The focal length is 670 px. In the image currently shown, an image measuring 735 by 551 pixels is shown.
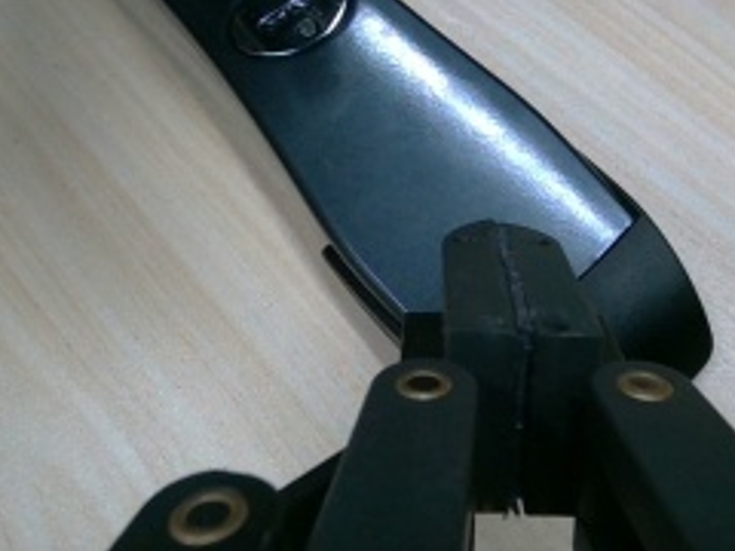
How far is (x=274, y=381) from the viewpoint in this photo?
13.1 centimetres

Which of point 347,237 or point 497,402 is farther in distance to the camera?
point 347,237

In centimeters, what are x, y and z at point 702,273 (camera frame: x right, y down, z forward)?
(6.5, 0.0, 12.3)

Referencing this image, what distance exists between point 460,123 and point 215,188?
0.057 meters

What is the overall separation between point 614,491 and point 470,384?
0.017 metres

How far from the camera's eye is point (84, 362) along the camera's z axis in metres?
0.139

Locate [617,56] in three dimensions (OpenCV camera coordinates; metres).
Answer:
(0.057, -0.050, 0.144)

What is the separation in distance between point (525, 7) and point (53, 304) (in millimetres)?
124

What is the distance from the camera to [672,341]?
0.355 ft

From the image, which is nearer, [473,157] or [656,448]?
[656,448]

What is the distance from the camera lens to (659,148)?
134mm

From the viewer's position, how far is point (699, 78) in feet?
0.453

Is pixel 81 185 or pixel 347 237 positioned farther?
pixel 81 185

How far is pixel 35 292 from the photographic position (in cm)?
14.7

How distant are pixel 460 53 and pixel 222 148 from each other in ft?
0.188

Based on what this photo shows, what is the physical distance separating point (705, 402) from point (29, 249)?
0.455ft

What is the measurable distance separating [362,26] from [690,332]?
0.088 meters

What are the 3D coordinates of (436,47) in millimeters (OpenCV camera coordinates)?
(14, -47, 133)

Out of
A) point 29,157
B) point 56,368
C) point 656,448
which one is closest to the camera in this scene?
point 656,448

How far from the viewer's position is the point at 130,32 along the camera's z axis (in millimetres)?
170

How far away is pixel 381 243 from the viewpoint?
0.118 m

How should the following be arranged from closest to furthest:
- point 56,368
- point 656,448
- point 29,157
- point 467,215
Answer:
point 656,448
point 467,215
point 56,368
point 29,157

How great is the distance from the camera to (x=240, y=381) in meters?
0.132
